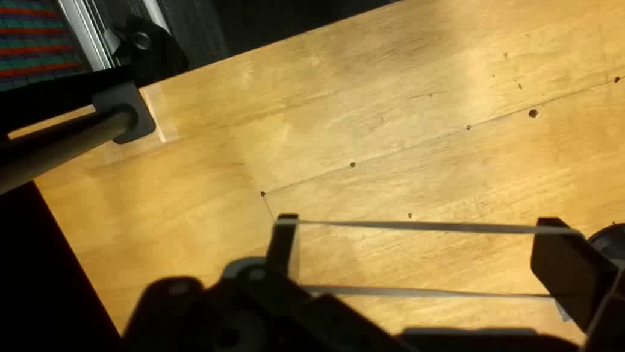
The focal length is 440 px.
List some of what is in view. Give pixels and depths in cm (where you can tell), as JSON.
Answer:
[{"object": "table", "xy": [368, 106], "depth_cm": 45.4}, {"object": "band", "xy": [429, 227]}]

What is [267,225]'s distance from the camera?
0.497m

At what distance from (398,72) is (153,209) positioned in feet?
0.988

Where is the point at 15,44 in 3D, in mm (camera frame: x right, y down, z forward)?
(-626, -279, 964)

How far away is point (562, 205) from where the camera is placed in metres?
0.486

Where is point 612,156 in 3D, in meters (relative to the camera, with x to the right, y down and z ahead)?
(0.328, -0.021, 0.468)

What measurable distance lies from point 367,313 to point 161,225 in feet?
0.855

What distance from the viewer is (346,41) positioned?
43.5 centimetres

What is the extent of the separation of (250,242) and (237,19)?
897mm

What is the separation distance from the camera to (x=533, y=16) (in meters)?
0.425

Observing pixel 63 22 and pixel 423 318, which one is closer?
pixel 423 318

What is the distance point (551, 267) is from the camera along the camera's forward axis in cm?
14.5

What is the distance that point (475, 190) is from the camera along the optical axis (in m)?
0.482

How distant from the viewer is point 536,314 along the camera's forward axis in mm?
531

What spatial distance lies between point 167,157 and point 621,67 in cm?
48.1

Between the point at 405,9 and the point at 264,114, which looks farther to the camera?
the point at 264,114

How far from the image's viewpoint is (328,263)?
511 millimetres

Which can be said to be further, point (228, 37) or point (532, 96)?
point (228, 37)
